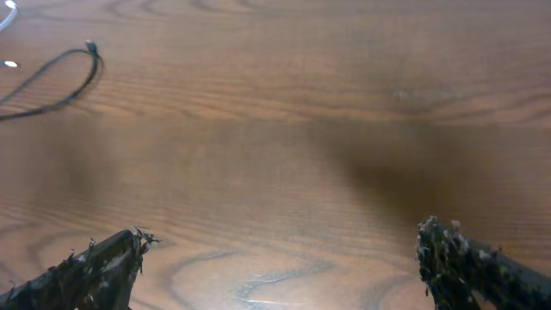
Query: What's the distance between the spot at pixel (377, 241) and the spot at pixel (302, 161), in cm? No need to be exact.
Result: From the spot at pixel (377, 241) to the spot at pixel (302, 161) it is 13 centimeters.
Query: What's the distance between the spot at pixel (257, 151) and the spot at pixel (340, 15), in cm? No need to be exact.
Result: From the spot at pixel (257, 151) to the spot at pixel (340, 15) it is 26 centimeters.
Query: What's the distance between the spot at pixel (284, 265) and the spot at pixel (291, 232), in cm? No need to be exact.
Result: From the spot at pixel (284, 265) to the spot at pixel (291, 232) it is 4 centimeters.
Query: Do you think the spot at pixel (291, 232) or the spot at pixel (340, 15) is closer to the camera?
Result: Of the spot at pixel (291, 232) and the spot at pixel (340, 15), nearest the camera position is the spot at pixel (291, 232).
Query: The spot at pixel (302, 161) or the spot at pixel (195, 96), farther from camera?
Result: Looking at the spot at pixel (302, 161) and the spot at pixel (195, 96), the one further back is the spot at pixel (195, 96).
